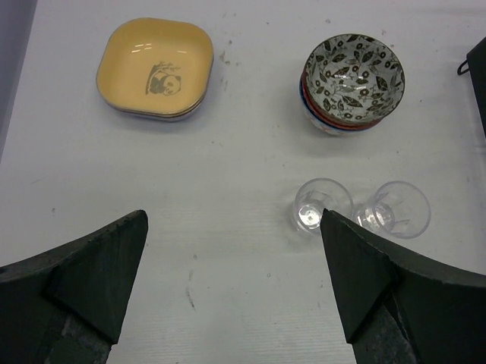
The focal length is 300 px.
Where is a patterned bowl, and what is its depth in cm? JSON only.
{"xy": [355, 76], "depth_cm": 38.8}
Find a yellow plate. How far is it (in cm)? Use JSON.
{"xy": [154, 70], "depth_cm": 42.0}
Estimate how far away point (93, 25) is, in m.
0.458
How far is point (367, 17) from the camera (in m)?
0.479
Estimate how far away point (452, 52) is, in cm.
46.4
